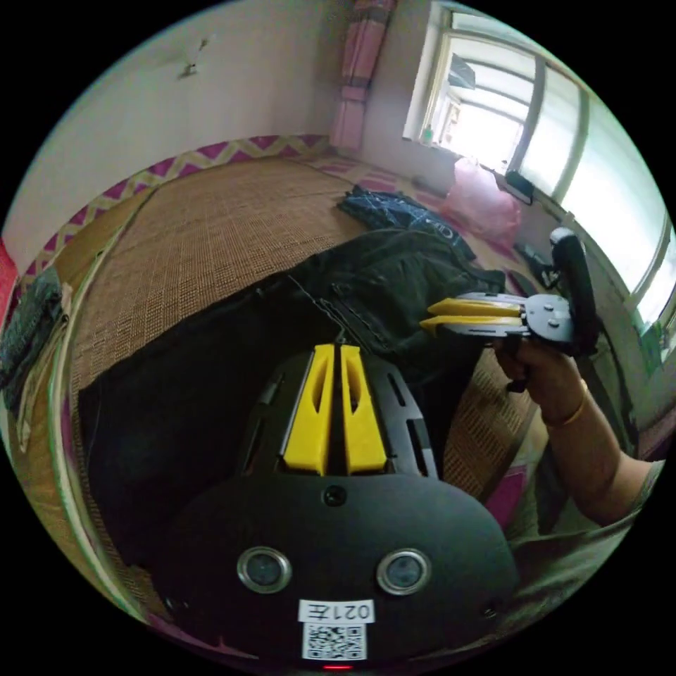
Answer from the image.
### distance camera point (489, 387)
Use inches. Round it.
Roughly 11 inches.

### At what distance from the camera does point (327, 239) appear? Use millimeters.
Estimated at 456 millimeters.

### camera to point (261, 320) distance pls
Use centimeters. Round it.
It's about 27 centimeters away.

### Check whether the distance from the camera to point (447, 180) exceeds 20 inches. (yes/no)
Yes.

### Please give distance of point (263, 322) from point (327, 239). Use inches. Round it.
Roughly 12 inches.

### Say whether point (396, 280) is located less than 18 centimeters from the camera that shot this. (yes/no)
No.

